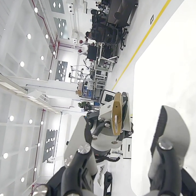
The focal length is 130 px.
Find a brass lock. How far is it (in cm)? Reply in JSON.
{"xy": [117, 114], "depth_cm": 16.8}
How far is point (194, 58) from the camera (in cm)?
26.9
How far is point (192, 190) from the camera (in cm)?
7.0
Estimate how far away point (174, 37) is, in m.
0.347
